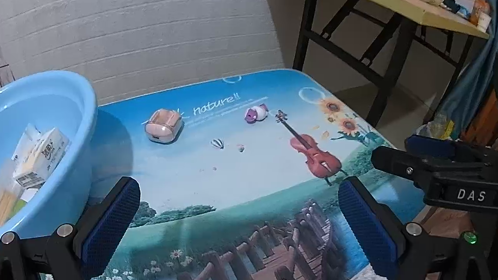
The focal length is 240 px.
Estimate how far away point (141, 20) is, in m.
0.667
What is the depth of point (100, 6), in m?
0.580
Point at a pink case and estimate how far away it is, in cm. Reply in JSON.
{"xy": [162, 125], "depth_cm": 27.6}
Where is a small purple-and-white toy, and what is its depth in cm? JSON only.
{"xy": [256, 114], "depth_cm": 32.1}
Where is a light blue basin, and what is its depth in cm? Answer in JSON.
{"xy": [84, 95], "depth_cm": 20.1}
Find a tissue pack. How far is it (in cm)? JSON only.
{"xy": [42, 152], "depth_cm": 14.0}
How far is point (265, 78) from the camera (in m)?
0.436
